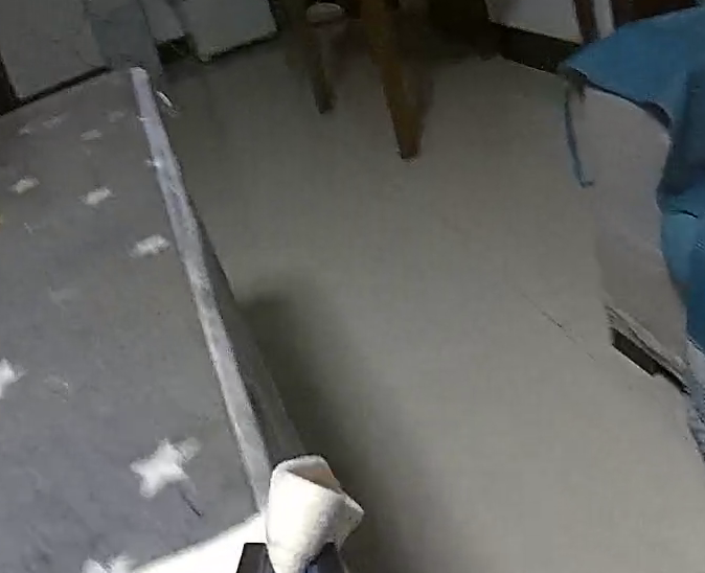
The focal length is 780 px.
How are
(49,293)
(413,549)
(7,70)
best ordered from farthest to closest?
(7,70) → (413,549) → (49,293)

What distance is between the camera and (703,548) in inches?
36.34

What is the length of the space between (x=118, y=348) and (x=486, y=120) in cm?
228.3

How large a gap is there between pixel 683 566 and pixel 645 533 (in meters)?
0.077

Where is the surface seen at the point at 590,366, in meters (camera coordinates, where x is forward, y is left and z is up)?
(1.310, -0.416, -0.132)

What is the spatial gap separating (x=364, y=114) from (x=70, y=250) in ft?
7.990

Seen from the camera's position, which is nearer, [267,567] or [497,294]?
[267,567]

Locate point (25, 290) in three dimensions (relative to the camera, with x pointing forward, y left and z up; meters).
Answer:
(0.439, 0.195, 0.001)

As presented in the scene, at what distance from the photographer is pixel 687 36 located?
1.005 metres

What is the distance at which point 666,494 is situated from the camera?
1024mm

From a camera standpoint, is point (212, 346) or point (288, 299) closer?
point (212, 346)

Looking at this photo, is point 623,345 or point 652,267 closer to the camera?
point 652,267

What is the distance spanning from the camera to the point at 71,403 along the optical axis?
31.4 cm

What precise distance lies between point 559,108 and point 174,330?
2.303m

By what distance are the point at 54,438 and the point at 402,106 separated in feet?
6.921

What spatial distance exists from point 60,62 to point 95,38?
27.0 centimetres

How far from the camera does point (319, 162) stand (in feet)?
8.185

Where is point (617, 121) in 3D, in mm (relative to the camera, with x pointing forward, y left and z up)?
(1026, -370, 234)

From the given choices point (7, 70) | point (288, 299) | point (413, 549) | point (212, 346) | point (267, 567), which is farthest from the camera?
point (7, 70)

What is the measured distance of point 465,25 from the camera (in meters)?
3.191

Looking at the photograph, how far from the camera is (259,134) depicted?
2.915 meters

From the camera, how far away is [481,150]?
7.478 feet

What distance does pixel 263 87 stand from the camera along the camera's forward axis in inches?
139.93
